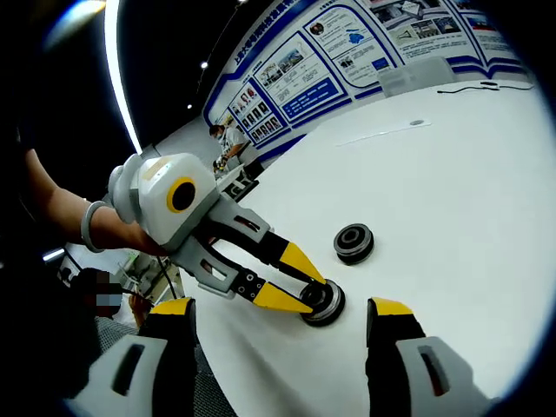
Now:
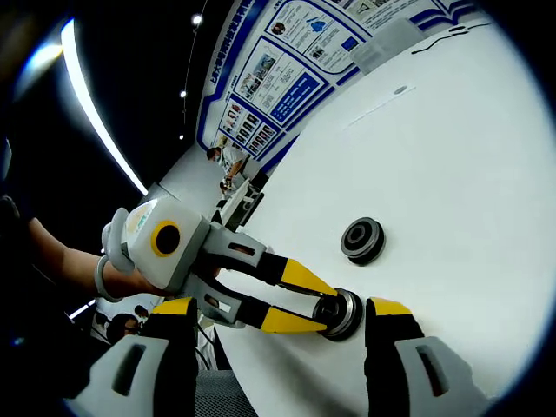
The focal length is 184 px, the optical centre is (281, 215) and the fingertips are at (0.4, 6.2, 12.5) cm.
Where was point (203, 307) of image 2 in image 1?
[198, 273]
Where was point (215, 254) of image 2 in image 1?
[219, 223]
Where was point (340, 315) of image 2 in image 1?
[325, 302]
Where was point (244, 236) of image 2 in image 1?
[251, 212]
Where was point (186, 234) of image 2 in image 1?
[199, 196]
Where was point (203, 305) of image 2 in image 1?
[198, 270]
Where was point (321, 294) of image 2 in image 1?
[311, 280]
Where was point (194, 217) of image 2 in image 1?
[210, 182]
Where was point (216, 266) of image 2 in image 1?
[215, 235]
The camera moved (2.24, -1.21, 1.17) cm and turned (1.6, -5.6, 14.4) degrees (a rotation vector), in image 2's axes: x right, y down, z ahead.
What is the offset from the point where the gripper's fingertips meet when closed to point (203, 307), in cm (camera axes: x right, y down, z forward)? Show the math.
In image 1: (198, 273)
Lens distortion: too large to triangulate
Depth ≈ 13.1 cm
Right of the camera ≈ -6.5 cm
Down from the camera ≈ 7.8 cm
Offset = (right, down, depth) - fingertips = (-6.5, 7.8, 13.1) - (0.4, 6.2, 12.5) = (-6.9, 1.6, 0.6) cm
Between the fingers? no
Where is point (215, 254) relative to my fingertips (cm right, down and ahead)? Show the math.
In image 1: (219, 223)
Lens distortion: small
Without the rotation = (219, 223) rotated by (-1.6, 5.6, -14.4) degrees = (243, 240)
Disparity in x = 243 - 215 = 28 px
Pixels from centre = 243 - 281 = -38 px
Depth = (focal length * move right - pixels from centre * move ahead) / disparity = (184 * 2.24 - (-38) * 1.17) / 28 = (412.16 - (-44.46)) / 28 = 456.62 / 28 = 16.3 cm
Right of the camera ≈ -6.3 cm
Down from the camera ≈ 3.8 cm
Offset = (right, down, depth) - fingertips = (-6.3, 3.8, 16.3) - (0.4, 6.2, 12.5) = (-6.7, -2.4, 3.8) cm
Between the fingers? no
